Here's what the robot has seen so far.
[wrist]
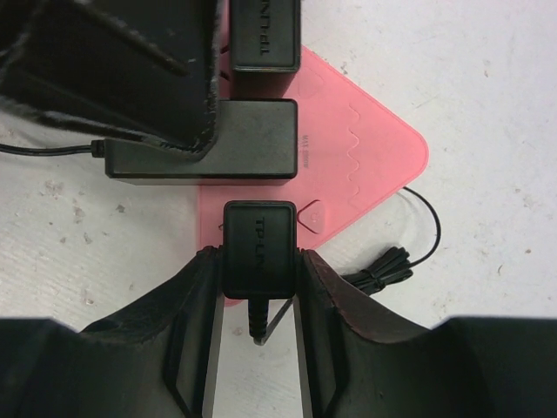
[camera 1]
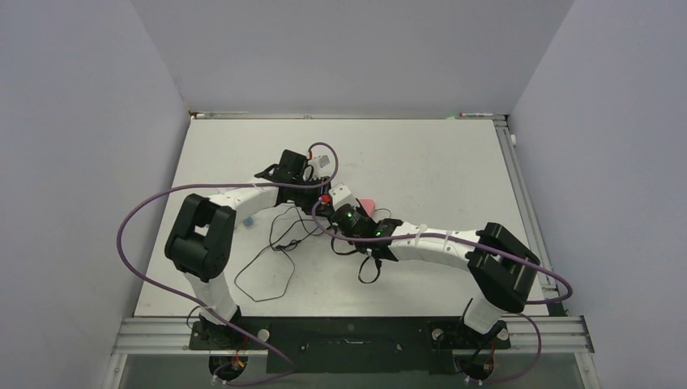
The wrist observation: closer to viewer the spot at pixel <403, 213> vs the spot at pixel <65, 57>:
the spot at pixel <65, 57>
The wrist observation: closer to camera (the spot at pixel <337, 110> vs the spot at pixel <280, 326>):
the spot at pixel <337, 110>
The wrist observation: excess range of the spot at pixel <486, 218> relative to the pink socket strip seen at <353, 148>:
85 millimeters
